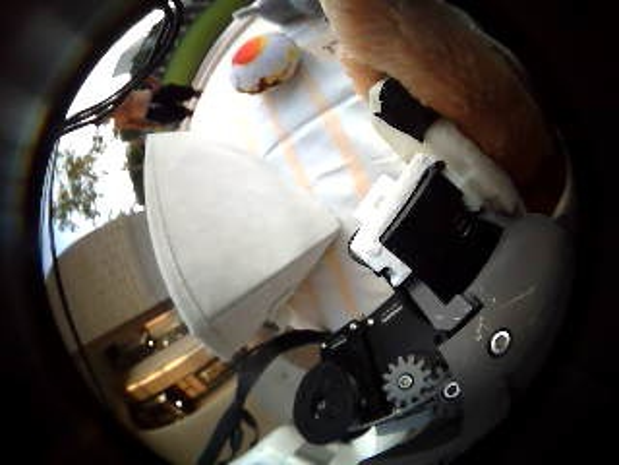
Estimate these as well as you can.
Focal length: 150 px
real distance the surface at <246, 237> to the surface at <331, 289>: 15.8 cm
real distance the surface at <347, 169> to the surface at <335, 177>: 1.6 cm
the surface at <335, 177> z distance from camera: 15.3 cm
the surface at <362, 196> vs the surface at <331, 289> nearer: The surface at <362, 196>
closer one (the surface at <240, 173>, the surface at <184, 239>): The surface at <184, 239>
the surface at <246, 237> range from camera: 9.3 cm
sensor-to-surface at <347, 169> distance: 14.3 cm
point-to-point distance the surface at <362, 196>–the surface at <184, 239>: 15.2 cm
